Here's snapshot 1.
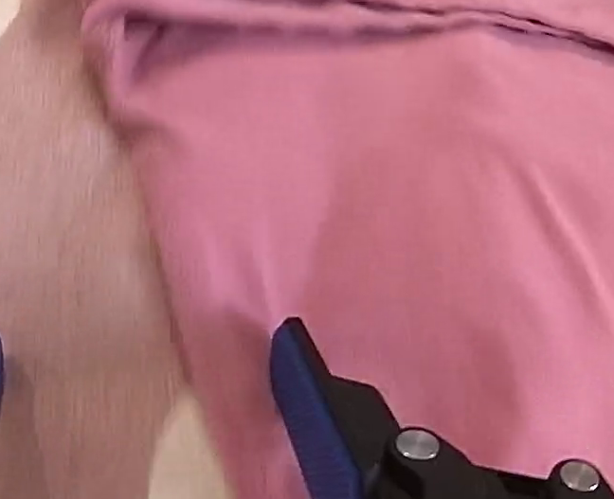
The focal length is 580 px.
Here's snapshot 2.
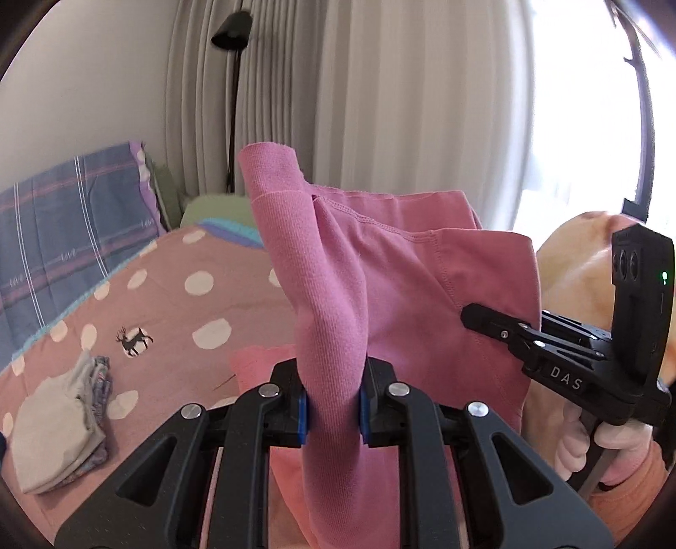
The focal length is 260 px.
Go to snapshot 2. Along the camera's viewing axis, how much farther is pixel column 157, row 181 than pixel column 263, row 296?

0.396 meters

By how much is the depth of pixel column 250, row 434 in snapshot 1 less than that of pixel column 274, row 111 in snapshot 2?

0.643 meters

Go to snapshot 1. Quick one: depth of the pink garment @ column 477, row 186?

0.165 meters

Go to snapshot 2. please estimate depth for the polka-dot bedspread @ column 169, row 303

0.453 meters

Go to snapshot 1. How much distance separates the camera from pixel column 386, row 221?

0.151 meters

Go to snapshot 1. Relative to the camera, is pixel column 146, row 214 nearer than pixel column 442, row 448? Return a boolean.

false

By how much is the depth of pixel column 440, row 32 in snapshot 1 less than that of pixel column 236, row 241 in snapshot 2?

0.438 meters

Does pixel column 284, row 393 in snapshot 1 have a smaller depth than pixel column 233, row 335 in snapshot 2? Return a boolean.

true

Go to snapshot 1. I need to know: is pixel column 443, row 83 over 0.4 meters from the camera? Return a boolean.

false

